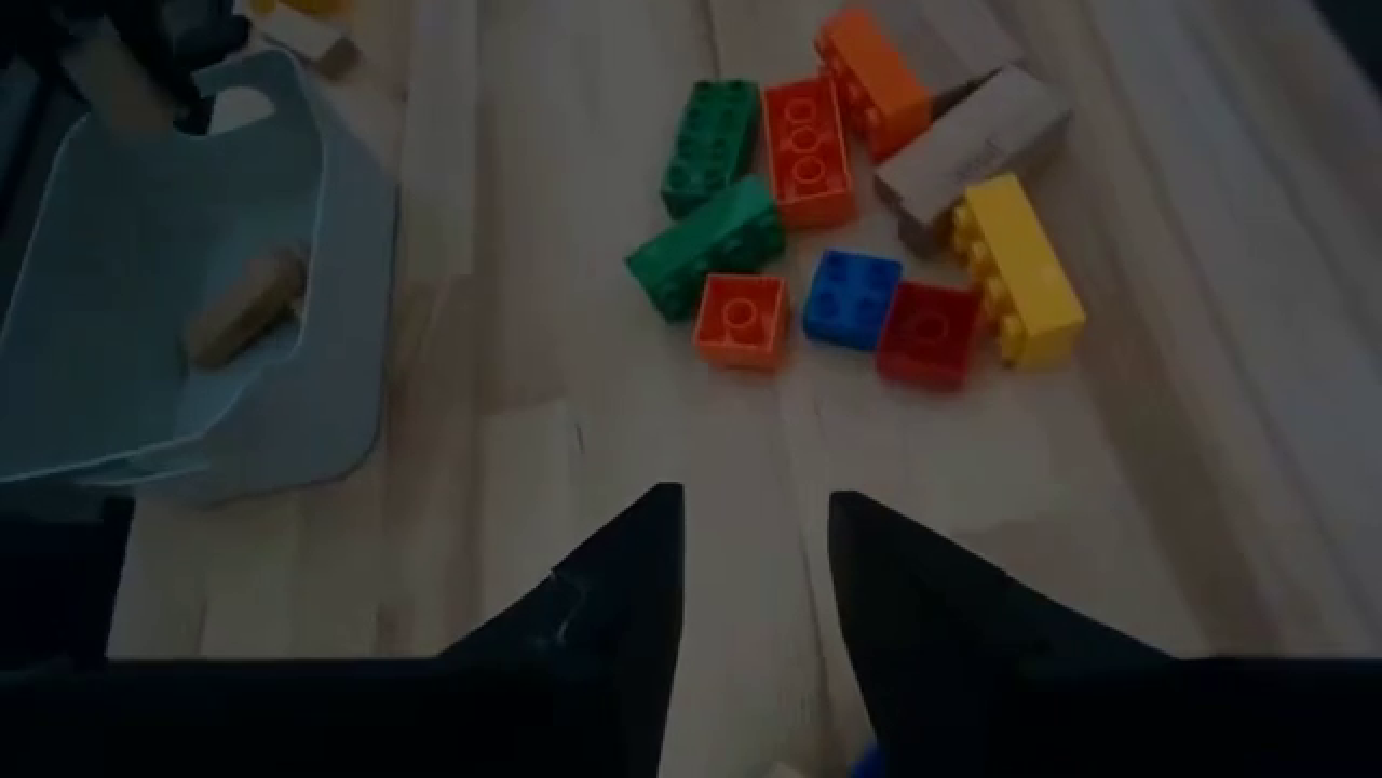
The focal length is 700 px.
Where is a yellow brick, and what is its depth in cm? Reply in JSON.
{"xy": [1000, 240], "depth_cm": 25.0}
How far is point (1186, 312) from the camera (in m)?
0.255
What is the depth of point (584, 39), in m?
0.391
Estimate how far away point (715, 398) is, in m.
0.293
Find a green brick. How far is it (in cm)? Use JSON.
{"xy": [726, 238], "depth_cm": 28.2}
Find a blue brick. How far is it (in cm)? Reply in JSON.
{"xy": [856, 277], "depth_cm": 27.2}
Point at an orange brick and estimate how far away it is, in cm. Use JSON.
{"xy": [886, 96], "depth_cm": 28.6}
